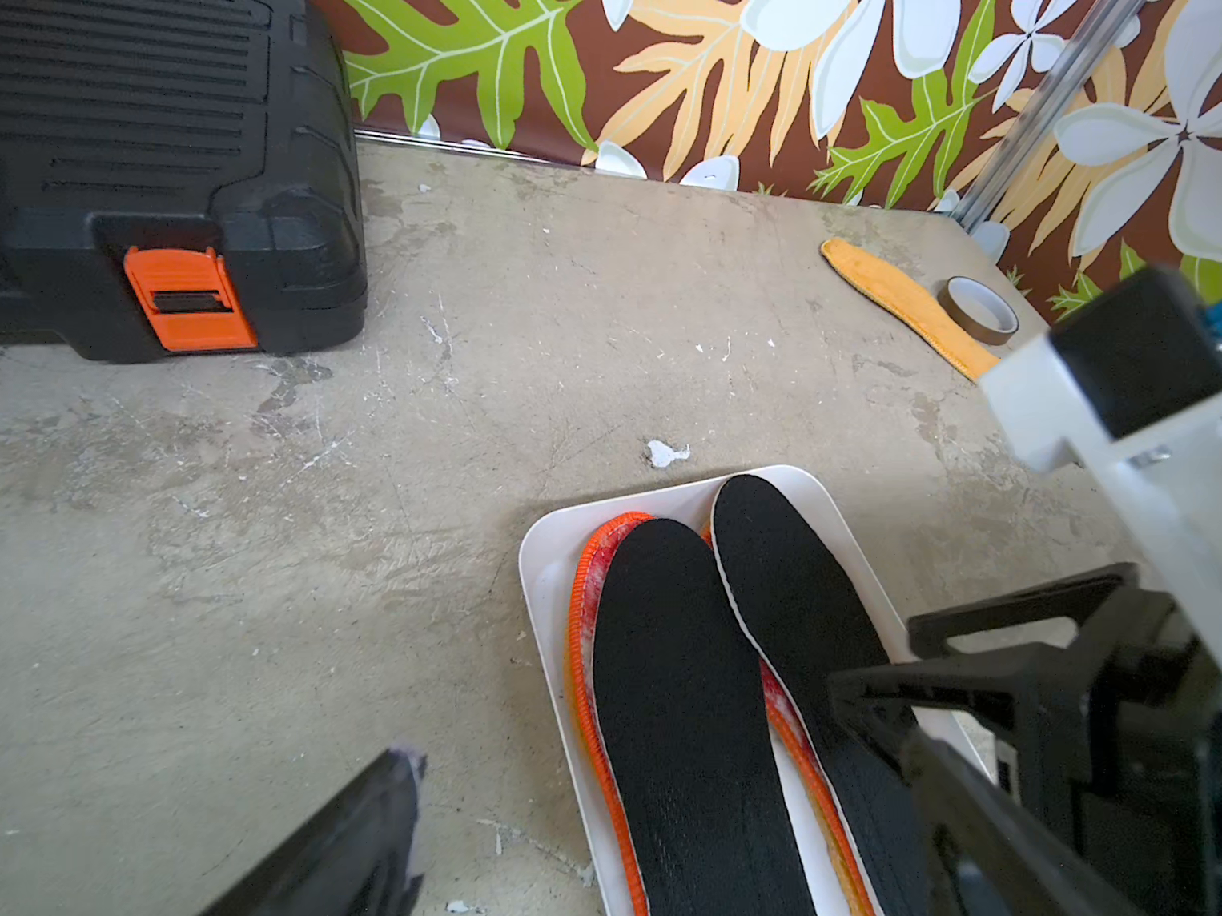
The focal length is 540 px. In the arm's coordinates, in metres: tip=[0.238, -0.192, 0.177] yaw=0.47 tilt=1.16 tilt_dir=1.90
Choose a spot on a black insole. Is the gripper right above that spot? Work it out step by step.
Black insole: pixel (677, 668)
Going straight down, the gripper lands at: (554, 864)
Gap right in the image: about 0.042 m
Gap up in the image: about 0.067 m
Image right, in the arm's axes = (cos(yaw), sin(yaw)) = (cos(0.47), sin(0.47)) = (0.892, 0.453)
Image up, in the arm's axes = (-sin(yaw), cos(yaw)) = (-0.453, 0.892)
Move = gap right * image right + gap up * image up = 0.042 * (0.892, 0.453) + 0.067 * (-0.453, 0.892) = (0.007, 0.079) m
New position = tip + move = (0.238, -0.192) + (0.007, 0.079) = (0.245, -0.113) m
Length of the move = sqrt(0.007^2 + 0.079^2) = 0.079 m
Lined up (within 0.02 m)? 0.079 >= 0.02, so no
